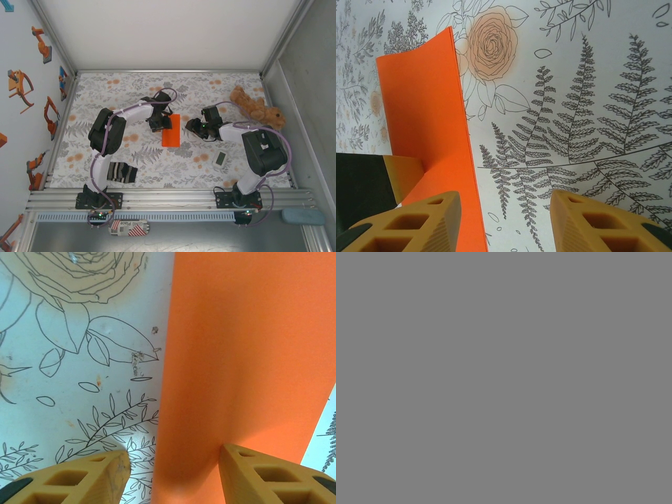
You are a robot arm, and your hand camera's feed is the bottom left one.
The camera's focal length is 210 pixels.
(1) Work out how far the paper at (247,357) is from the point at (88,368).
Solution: 6.0 cm
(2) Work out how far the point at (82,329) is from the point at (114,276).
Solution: 2.0 cm
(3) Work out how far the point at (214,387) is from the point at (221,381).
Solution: 0.4 cm
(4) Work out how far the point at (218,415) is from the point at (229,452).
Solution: 1.6 cm
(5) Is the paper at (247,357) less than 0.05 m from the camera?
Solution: Nope
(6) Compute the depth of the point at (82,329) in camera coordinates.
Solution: 6.7 cm
